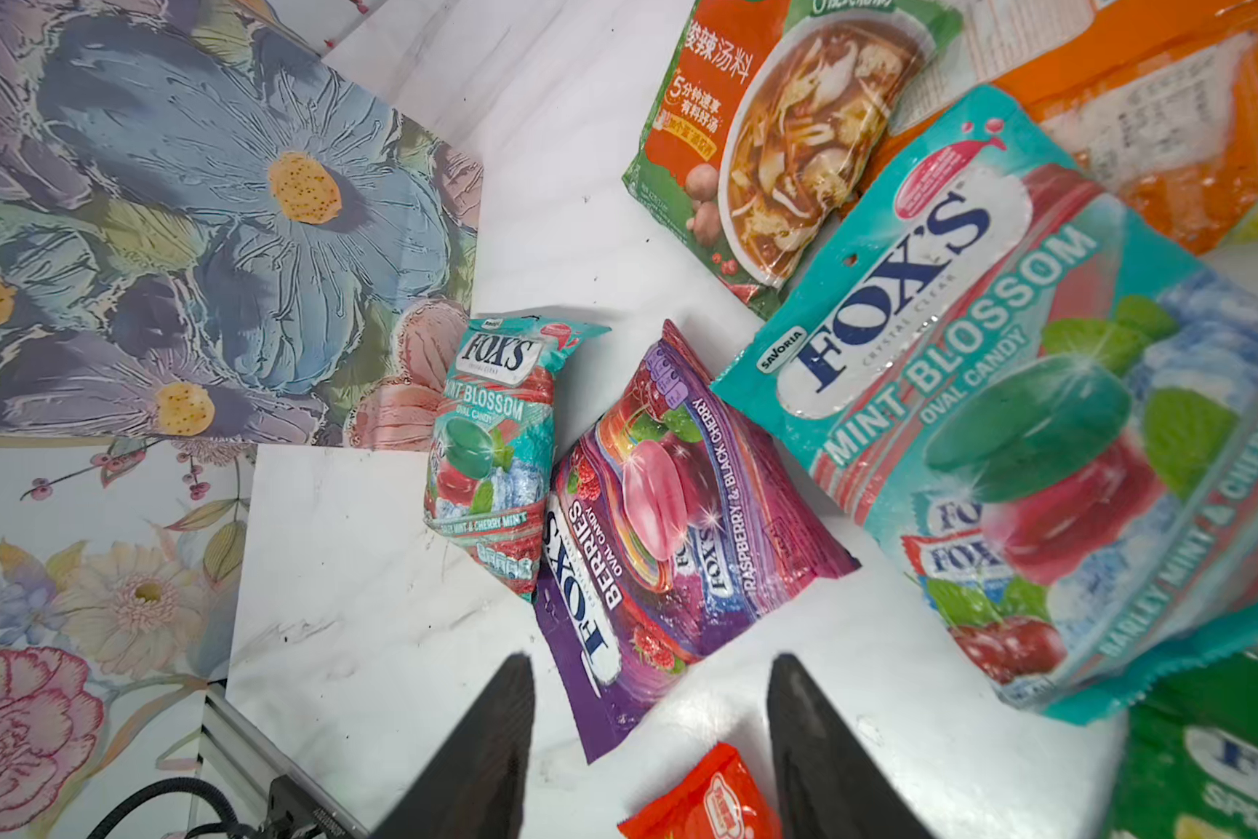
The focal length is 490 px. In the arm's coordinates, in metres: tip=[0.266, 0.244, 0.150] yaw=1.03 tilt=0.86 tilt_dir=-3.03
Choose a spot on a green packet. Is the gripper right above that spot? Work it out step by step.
Green packet: pixel (1214, 724)
Where the gripper would land: (802, 592)
Error right in the image ~ 0.104 m
Error up in the image ~ -0.026 m
Image right, in the arm's axes = (cos(yaw), sin(yaw)) = (cos(1.03), sin(1.03)) = (0.515, 0.857)
Image up, in the arm's axes = (-sin(yaw), cos(yaw)) = (-0.857, 0.515)
Move = error right * image right + error up * image up = 0.104 * (0.515, 0.857) + (-0.026) * (-0.857, 0.515) = (0.076, 0.076) m
Target = tip + move = (0.266, 0.244) + (0.076, 0.076) = (0.342, 0.320) m
Distance to move = sqrt(0.076**2 + 0.076**2) = 0.107 m
Lined up (within 0.02 m)? 0.107 >= 0.02, so no
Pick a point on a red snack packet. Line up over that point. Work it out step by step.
Red snack packet: pixel (710, 821)
Where the gripper would land: (802, 592)
Error right in the image ~ -0.048 m
Error up in the image ~ -0.092 m
Image right, in the arm's axes = (cos(yaw), sin(yaw)) = (cos(1.03), sin(1.03)) = (0.515, 0.857)
Image up, in the arm's axes = (-sin(yaw), cos(yaw)) = (-0.857, 0.515)
Move = error right * image right + error up * image up = -0.048 * (0.515, 0.857) + (-0.092) * (-0.857, 0.515) = (0.054, -0.089) m
Target = tip + move = (0.266, 0.244) + (0.054, -0.089) = (0.320, 0.155) m
Distance to move = sqrt(0.054**2 + (-0.089)**2) = 0.104 m
Lined up to begin with (within 0.02 m)? 0.104 >= 0.02, so no
